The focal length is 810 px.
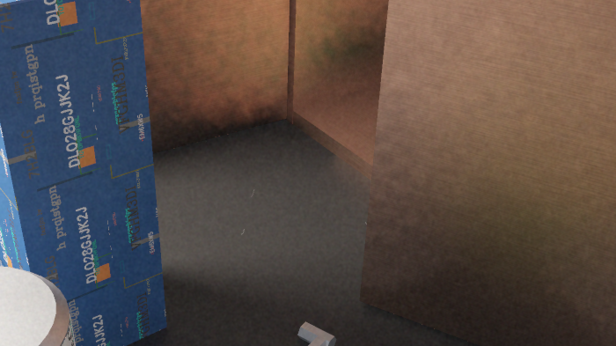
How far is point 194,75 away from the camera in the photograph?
1.894 feet

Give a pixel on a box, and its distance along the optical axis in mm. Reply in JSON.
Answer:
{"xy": [60, 137], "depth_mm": 347}

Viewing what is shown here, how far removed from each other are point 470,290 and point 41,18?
249mm

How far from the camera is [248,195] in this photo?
554 millimetres

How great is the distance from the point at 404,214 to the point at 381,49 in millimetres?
272

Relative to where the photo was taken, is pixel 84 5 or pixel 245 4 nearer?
pixel 84 5

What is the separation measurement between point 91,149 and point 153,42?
20.3 centimetres

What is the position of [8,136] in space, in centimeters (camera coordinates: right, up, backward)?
(-12.3, 1.5, -33.2)

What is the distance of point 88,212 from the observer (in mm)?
375

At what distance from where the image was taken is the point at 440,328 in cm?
44.5

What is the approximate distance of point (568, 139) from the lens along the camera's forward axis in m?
0.357

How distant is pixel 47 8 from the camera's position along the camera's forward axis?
1.041ft

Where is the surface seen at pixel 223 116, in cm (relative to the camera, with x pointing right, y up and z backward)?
(-6.3, 4.2, -60.9)

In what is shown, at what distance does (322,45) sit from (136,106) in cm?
27.9

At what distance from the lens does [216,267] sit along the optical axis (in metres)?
0.489

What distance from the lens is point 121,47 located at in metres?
0.346
